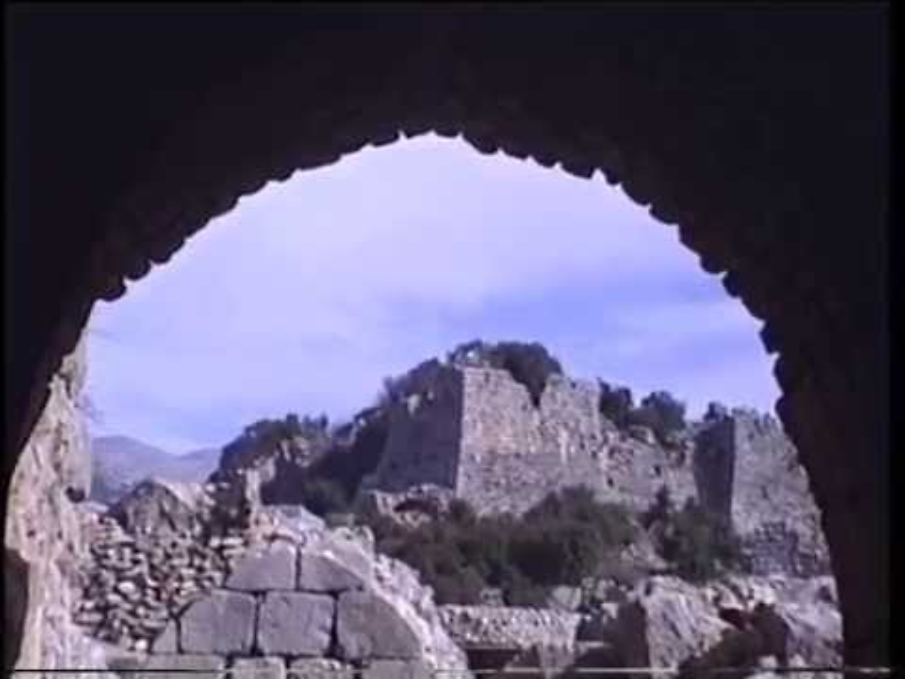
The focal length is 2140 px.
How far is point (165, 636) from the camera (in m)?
13.781
